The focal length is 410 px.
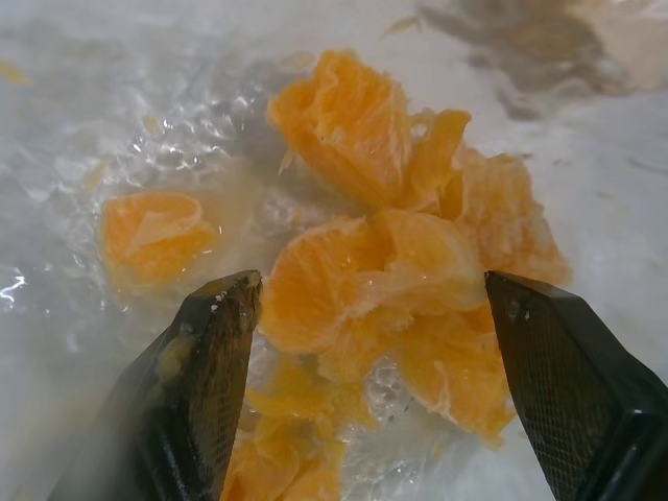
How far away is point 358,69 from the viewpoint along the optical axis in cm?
10.8

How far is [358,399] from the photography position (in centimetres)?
11.8

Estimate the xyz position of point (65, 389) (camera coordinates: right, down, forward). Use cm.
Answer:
(-6.9, 3.6, 10.3)

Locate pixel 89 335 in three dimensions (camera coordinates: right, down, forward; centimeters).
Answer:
(-6.4, 2.2, 10.5)

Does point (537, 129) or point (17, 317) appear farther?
point (537, 129)

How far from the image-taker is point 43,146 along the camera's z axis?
10.7cm

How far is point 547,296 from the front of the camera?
7.8 cm

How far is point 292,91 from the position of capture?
107mm

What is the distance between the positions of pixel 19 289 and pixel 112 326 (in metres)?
0.024

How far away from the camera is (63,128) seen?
10.9 cm

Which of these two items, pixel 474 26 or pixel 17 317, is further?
pixel 474 26

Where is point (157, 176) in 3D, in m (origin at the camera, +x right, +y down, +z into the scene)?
(-0.050, -0.021, 0.115)

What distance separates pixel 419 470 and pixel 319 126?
0.109 m

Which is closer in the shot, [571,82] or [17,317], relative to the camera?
[17,317]

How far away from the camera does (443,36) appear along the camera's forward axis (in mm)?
134

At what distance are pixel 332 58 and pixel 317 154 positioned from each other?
2.6cm

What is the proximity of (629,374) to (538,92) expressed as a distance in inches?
4.29

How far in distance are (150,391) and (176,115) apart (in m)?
0.084

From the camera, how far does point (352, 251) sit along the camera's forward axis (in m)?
0.101

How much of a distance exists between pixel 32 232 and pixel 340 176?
8.1 cm

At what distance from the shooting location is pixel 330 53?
0.109 meters
